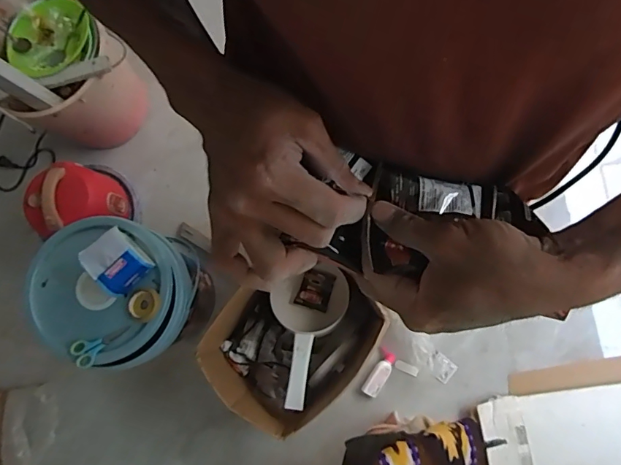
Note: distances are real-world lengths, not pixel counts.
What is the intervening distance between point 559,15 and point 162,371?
131.7 cm

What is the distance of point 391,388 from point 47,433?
928 millimetres

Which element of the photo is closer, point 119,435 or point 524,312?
point 524,312

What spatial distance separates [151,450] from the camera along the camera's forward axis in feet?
4.223

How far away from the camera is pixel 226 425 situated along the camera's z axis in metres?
1.278

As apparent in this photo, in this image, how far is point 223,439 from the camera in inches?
50.25

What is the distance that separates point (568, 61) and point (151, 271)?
89.2 cm

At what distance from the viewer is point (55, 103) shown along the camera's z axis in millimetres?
1088

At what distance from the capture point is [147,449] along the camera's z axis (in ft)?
4.215

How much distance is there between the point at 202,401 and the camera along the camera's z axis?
1.293m

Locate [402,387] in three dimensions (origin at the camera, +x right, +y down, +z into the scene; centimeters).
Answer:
(25.1, 42.4, 123.7)

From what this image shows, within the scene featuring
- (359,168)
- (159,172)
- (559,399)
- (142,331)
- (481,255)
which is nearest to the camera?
(481,255)

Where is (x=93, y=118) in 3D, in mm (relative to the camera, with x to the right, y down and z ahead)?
(-551, -291, 1190)

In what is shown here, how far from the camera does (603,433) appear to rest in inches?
45.69

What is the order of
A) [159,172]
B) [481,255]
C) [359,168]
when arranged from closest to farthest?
[481,255]
[359,168]
[159,172]

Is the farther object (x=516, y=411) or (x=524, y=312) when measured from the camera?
(x=516, y=411)

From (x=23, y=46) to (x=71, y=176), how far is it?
12.89 inches

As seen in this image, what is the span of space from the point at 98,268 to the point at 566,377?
119.8cm

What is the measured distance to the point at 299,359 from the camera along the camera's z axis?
41.48 inches

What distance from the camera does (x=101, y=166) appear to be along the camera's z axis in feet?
4.593

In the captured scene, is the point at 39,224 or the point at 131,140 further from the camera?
the point at 131,140

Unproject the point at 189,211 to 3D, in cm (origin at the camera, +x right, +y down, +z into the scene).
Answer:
(-35.1, -6.2, 135.0)

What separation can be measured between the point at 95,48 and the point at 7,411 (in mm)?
961
